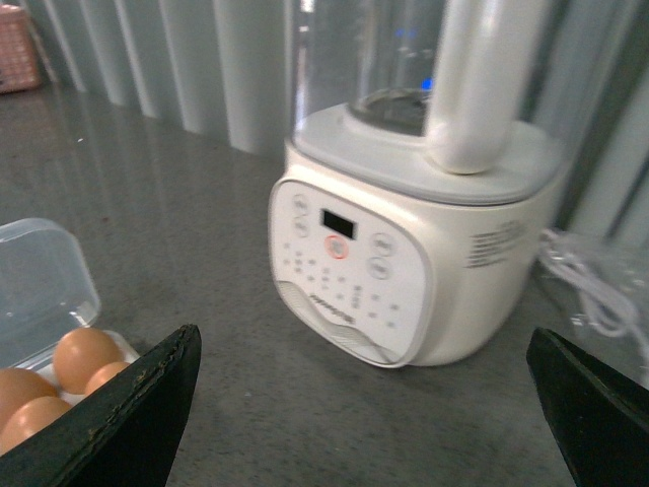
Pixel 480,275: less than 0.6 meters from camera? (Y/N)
Y
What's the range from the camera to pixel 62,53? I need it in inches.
40.3 inches
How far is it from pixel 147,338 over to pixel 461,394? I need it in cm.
32.2 centimeters
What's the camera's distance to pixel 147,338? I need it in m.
0.420 meters
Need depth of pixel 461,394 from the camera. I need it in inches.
15.1 inches
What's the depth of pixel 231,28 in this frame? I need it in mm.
661 millimeters
